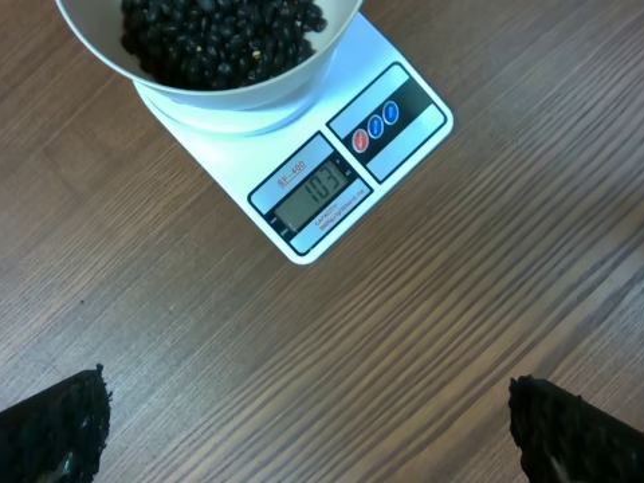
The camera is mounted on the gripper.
[INFO] the display offset from the gripper tips along pointing direction: 212 mm
[INFO] the white bowl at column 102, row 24 forward separation from fingertips along the gripper's axis: 203 mm
[INFO] the white scale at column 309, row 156 separation from fingertips: 218 mm
[INFO] the white bowl left or right of hand: left
[INFO] the white bowl vertical alignment error from the gripper's centerline, hand camera: 76 mm up
